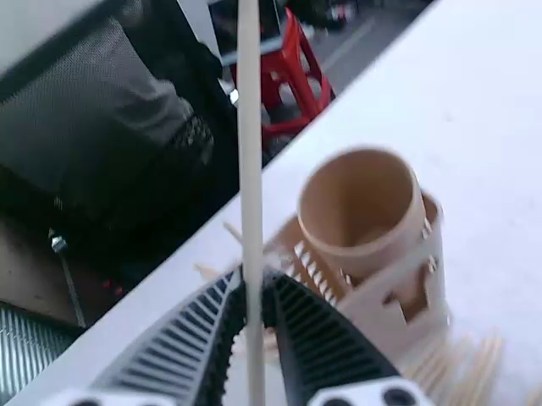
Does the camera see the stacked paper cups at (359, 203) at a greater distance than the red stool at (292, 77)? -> no
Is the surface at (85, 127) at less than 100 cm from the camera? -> yes
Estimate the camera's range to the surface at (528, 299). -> ~0.329 m
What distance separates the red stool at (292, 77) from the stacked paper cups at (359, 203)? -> ~1.107 m
